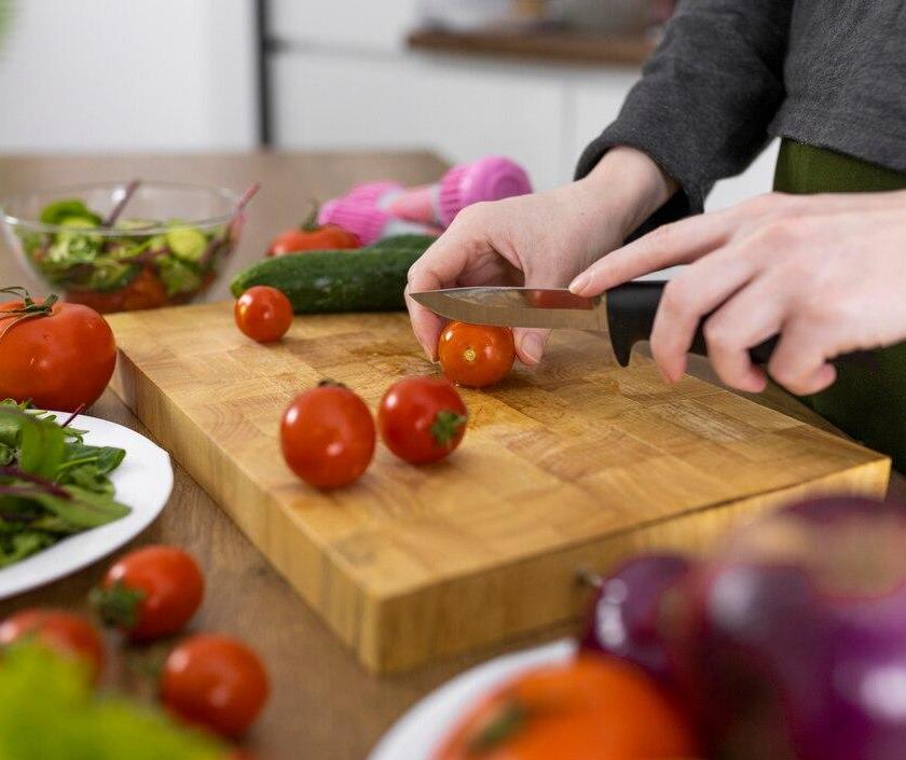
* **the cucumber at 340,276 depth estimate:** 103.7 centimetres
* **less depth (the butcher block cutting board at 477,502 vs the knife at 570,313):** the butcher block cutting board
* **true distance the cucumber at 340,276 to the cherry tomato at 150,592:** 39.4 centimetres
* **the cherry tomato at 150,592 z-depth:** 67.6 centimetres
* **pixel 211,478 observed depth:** 82.3 centimetres
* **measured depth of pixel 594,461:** 80.3 centimetres
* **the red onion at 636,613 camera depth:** 60.8 centimetres
